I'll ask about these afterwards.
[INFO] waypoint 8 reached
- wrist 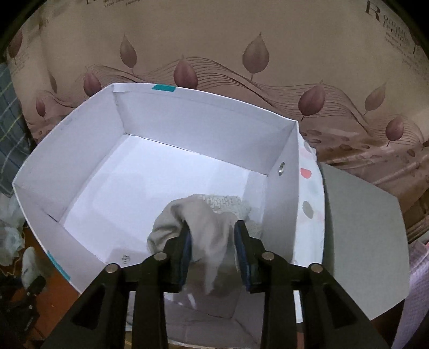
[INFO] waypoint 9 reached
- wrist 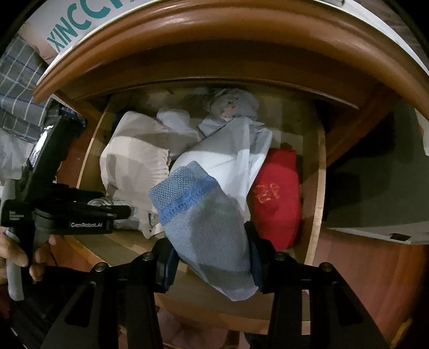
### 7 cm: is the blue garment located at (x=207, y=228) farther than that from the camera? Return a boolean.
true

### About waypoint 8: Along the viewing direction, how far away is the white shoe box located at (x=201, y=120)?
about 21.7 cm

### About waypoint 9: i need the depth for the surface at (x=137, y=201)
about 22.4 cm

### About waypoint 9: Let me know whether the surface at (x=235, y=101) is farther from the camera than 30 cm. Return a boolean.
false

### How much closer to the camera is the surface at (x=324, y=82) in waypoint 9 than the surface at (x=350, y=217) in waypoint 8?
17.6 cm

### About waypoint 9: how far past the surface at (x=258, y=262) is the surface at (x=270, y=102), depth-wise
about 18.0 cm

